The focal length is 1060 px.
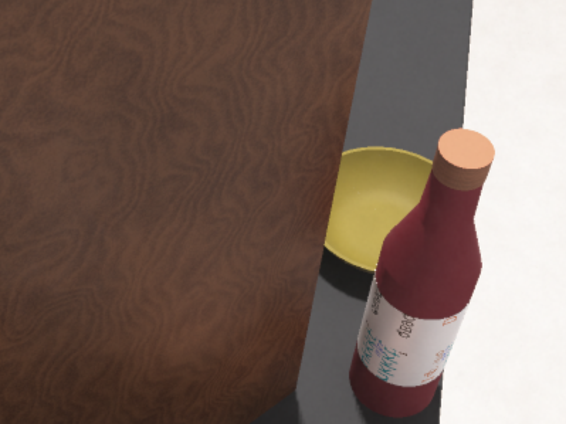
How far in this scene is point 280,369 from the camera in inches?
27.36

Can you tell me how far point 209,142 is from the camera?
46.6 centimetres

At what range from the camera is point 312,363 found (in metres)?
0.76

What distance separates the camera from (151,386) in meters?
0.58

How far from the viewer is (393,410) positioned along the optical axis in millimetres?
727

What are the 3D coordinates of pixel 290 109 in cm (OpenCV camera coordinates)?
(0.3, -4.8, 49.8)

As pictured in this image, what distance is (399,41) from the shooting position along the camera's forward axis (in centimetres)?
99.7

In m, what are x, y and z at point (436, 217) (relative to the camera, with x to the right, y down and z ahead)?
(0.085, 0.003, 0.603)

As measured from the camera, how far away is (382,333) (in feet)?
2.21

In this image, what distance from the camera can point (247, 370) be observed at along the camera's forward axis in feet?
2.16

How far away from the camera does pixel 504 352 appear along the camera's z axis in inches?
72.31
